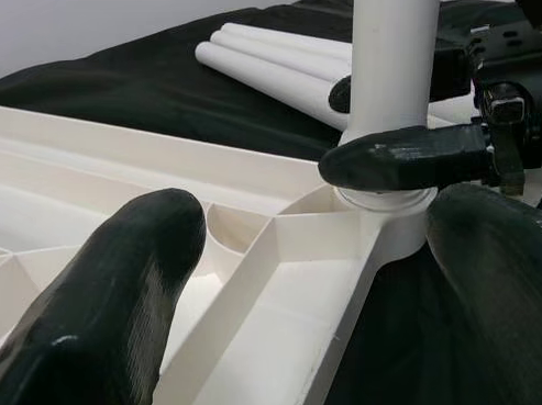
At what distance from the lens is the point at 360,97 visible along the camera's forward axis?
18.9 centimetres

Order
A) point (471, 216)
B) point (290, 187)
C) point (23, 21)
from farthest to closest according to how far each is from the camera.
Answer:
point (23, 21)
point (290, 187)
point (471, 216)

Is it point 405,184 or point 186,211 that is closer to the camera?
point 186,211

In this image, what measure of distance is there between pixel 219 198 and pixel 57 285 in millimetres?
198

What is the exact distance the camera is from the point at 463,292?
89 millimetres

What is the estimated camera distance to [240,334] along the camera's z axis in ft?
0.610

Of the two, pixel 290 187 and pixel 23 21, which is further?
pixel 23 21

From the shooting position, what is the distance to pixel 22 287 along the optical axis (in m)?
0.207

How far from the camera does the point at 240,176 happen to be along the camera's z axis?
0.258 meters

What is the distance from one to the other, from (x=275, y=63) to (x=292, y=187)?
0.731 ft

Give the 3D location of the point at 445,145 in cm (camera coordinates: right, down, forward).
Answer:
(6.8, -2.2, 16.7)

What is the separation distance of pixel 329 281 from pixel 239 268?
0.042 m

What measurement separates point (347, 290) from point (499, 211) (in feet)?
0.394

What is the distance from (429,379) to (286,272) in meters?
0.079

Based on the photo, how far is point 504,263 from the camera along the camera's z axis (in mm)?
72

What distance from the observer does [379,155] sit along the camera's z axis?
17.3 centimetres

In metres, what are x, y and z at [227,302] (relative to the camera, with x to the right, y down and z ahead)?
(-0.017, 0.041, 0.182)

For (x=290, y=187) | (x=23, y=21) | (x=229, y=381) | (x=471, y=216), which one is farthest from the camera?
(x=23, y=21)

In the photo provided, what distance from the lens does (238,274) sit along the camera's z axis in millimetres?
189

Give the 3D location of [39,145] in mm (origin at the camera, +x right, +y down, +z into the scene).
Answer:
(-168, -42, 323)

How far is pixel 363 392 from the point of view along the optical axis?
198mm

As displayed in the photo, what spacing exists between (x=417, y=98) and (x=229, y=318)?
0.390 ft

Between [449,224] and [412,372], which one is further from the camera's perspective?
[412,372]
